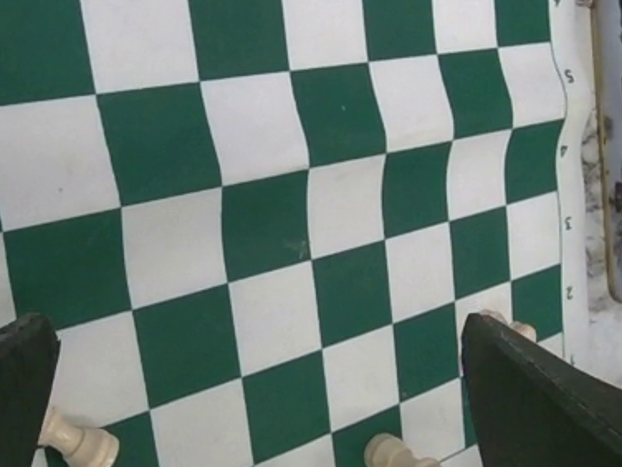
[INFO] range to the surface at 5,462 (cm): 11.9
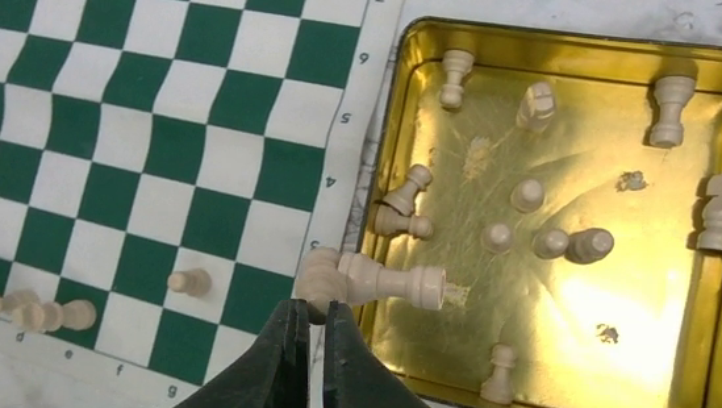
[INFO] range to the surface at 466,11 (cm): 32.2
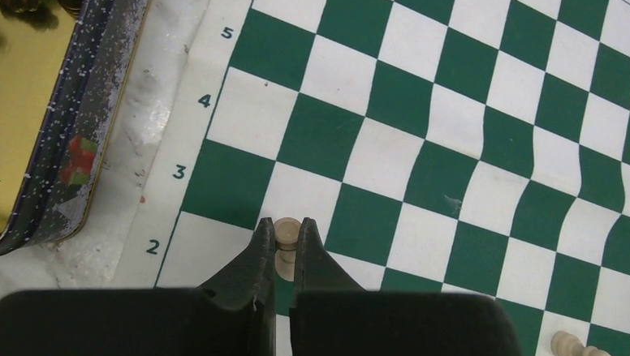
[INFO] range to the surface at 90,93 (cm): 12.9
